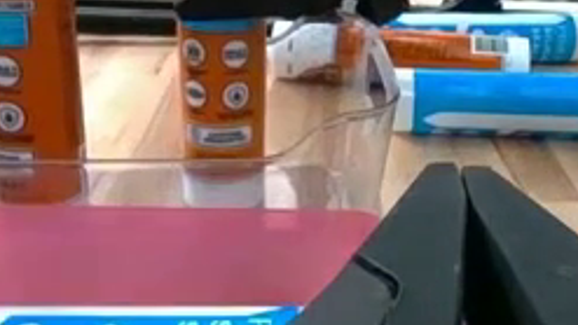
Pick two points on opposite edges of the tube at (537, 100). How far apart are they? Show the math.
Actual size ≈ 4.7 cm
Opposite edges: (537, 133), (538, 72)
Size in the image = √((538 - 537)² + (133 - 72)²) = 61 px
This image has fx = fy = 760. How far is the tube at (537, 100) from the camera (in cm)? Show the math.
Distance from the camera = focal length × actual size / size in the image = 760 × 4.7 / 61 = 58.6 cm
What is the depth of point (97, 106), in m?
0.599
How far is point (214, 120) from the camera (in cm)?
42.4
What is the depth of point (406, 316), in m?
0.063
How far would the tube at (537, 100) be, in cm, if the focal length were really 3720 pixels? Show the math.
Distance from the camera = focal length × actual size / size in the image = 3720 × 4.7 / 61 = 286.6 cm
